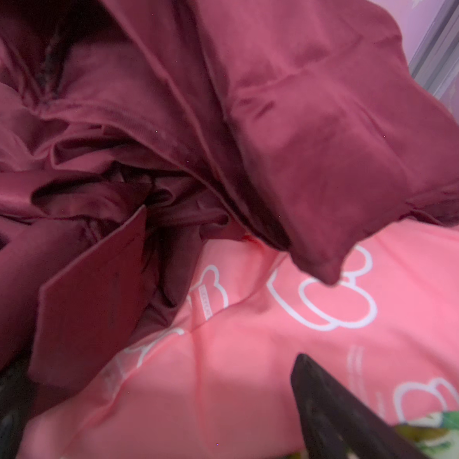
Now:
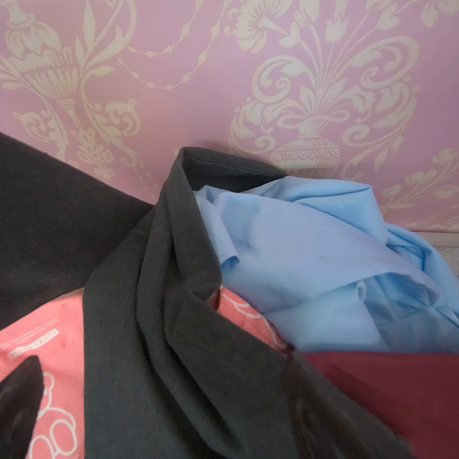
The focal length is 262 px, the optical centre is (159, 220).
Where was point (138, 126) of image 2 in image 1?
out of view
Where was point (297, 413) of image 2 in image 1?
on the gripper
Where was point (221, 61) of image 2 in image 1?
out of view
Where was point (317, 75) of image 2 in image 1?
out of view
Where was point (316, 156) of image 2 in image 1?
out of view
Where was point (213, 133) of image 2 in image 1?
out of view
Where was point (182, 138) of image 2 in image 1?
out of view
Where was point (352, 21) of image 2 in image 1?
out of view
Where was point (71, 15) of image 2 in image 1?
out of view
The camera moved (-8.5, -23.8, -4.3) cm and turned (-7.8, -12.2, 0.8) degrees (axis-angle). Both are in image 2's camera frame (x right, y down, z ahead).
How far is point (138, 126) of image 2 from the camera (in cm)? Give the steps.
In image 1: out of view, so can't triangulate
Depth by eye ≈ 32.4 cm
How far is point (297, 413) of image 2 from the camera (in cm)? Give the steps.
In image 1: it moves with the camera, so can't triangulate
Depth by eye ≈ 8.3 cm
